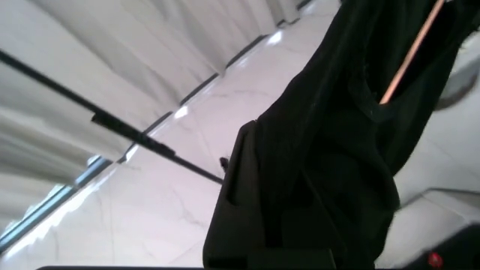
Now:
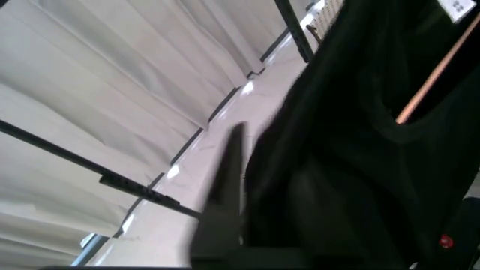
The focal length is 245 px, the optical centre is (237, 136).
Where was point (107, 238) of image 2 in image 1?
[111, 162]
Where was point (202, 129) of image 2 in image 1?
[217, 74]
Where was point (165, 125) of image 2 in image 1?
[179, 63]
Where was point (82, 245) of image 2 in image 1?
[88, 163]
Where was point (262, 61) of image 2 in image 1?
[298, 9]
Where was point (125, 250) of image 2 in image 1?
[126, 176]
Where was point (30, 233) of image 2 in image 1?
[40, 144]
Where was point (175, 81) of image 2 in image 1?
[197, 15]
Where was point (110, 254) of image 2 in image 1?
[112, 177]
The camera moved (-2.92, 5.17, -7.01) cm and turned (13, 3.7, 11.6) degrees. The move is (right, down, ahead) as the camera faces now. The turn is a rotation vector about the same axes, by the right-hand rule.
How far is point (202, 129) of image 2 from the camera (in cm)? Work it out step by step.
In image 1: (217, 74)
Lens distortion: small
Corrected for the turn = (217, 74) rotated by (-13, -3.7, -11.6) degrees = (195, 137)
Shift in y = 137 − 129 = 8 px, too small to triangulate
Depth by eye ≈ 169.4 cm
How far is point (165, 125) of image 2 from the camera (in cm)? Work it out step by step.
In image 1: (179, 63)
Lens distortion: small
Corrected for the turn = (179, 63) rotated by (-13, -3.7, -11.6) degrees = (157, 134)
Shift in y = 134 − 125 = 9 px, too small to triangulate
Depth by eye ≈ 156.0 cm
